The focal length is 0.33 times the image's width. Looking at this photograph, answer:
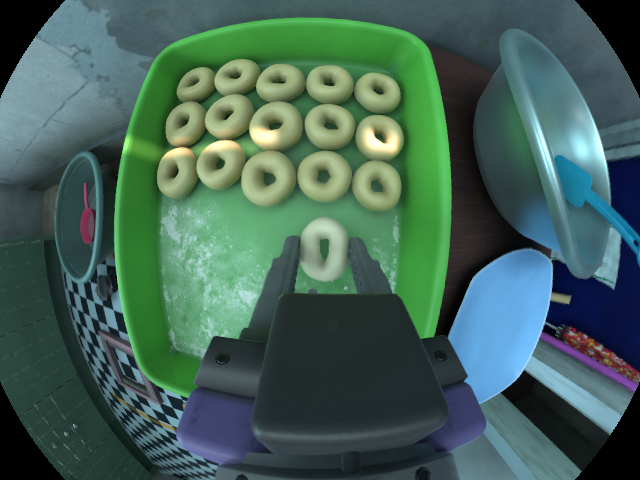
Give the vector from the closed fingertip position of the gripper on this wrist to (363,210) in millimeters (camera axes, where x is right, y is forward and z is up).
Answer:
(40, 37, 34)

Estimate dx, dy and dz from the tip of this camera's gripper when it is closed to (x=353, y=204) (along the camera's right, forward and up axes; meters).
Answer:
(0.030, 0.036, 0.040)

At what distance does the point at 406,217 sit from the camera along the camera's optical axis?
7.71 inches

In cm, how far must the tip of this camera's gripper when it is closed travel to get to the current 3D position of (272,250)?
6.4

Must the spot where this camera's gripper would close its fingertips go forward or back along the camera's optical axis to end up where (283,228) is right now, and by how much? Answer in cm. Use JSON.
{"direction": "forward", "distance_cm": 3.7}

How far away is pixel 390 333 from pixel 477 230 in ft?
0.839

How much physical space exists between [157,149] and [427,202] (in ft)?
0.970

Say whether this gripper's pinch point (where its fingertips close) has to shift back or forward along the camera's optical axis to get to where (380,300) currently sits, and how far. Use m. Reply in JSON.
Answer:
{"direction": "back", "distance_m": 0.121}

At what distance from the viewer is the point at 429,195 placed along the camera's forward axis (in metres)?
0.166

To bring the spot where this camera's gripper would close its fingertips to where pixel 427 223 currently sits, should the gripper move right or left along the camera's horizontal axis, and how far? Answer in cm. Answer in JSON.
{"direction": "right", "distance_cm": 9.1}

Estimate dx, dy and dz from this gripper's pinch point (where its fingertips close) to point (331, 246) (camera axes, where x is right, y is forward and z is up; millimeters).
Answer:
(5, -8, 0)

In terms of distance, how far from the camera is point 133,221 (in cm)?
16.5

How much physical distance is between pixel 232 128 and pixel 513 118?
0.862ft

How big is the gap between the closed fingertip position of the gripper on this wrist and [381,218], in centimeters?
7.5

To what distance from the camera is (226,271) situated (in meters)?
0.207

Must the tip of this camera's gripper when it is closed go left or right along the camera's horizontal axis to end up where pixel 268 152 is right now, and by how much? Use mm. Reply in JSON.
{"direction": "left", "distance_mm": 51}

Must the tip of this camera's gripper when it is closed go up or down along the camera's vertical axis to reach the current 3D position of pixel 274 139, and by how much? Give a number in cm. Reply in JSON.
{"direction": "up", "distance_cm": 9.8}

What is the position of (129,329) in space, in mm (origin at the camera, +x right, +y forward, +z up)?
(-215, 154, -101)

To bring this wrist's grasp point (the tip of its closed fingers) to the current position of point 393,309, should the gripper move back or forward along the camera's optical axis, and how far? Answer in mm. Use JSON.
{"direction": "back", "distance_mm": 124}

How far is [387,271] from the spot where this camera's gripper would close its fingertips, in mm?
84
